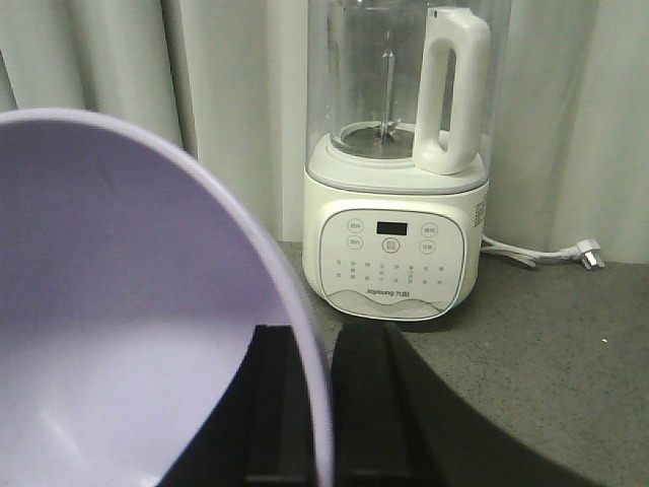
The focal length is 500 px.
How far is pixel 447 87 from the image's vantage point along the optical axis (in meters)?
0.501

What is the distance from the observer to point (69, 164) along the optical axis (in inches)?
5.04

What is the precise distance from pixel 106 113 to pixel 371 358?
718 millimetres

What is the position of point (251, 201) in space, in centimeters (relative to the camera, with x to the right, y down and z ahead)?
(-10.2, -3.8, 72.7)

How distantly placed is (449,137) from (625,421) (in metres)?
0.304

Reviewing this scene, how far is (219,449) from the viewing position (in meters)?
0.070

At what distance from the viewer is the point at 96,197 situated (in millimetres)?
137

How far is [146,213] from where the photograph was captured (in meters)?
0.138

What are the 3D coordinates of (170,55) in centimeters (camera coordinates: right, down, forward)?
(-19.9, -22.7, 66.4)

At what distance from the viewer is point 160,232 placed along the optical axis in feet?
0.465

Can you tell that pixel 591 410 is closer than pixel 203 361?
No

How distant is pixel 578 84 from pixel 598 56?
3.7 centimetres

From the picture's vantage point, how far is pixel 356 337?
0.352 feet

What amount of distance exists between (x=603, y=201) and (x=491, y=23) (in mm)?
332

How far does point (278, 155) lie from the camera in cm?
69.9

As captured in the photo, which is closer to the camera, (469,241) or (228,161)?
(469,241)

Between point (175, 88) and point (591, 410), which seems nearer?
point (591, 410)

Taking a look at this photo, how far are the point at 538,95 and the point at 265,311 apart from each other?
23.00 inches

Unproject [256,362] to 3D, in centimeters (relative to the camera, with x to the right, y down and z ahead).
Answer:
(-1.2, 2.5, 9.5)

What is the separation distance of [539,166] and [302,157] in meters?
0.310

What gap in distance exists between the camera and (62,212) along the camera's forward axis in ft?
0.468

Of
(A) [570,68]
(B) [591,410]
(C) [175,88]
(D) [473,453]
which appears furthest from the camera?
(C) [175,88]

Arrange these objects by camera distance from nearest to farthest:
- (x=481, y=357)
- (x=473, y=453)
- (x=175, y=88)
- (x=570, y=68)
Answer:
(x=473, y=453)
(x=481, y=357)
(x=570, y=68)
(x=175, y=88)
